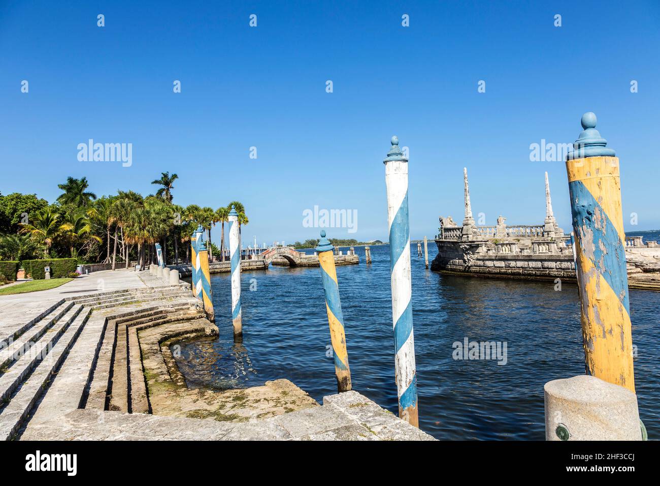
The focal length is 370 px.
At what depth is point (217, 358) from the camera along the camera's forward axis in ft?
38.3

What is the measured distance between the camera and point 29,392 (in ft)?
17.2

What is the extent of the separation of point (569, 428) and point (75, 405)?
590 centimetres

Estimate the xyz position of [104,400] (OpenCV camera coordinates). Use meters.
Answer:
(-3.60, 2.52, 5.87)

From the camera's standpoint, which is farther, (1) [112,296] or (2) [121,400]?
(1) [112,296]

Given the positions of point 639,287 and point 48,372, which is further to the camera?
point 639,287

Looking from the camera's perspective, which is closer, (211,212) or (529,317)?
(529,317)

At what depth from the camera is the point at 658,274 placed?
2342 cm

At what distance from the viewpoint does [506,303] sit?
852 inches

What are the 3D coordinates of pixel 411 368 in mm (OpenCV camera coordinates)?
(1331, 2039, 5949)

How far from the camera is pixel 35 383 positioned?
567 cm

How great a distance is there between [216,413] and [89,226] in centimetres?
4008

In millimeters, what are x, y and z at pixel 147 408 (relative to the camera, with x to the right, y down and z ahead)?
(-3153, 2855, 6332)

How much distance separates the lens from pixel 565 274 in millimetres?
27844

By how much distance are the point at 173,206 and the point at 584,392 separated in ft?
184

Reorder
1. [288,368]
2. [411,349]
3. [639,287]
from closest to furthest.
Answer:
[411,349] → [288,368] → [639,287]

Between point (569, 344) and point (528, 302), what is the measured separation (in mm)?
9416

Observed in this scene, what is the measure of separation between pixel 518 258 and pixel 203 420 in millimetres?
32238

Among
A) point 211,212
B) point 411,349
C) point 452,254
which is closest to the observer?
point 411,349

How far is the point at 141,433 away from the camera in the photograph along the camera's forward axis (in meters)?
4.18

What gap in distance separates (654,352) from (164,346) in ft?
50.3

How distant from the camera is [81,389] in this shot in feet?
18.8

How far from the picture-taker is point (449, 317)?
18.7 metres
